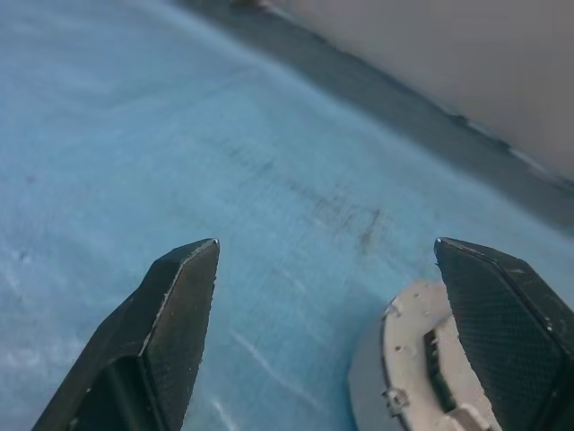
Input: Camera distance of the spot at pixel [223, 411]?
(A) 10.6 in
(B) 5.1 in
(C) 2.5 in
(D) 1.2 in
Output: (B)
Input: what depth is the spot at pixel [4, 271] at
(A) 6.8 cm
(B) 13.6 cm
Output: (B)
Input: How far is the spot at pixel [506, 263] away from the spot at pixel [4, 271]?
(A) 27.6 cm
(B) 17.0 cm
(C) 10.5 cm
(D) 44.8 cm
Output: (B)
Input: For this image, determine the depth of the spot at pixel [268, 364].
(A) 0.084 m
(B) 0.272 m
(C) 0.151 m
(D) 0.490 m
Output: (C)
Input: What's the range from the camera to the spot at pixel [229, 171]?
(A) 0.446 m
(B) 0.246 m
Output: (B)
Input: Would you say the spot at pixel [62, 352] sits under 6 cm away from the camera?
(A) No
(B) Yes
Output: (A)
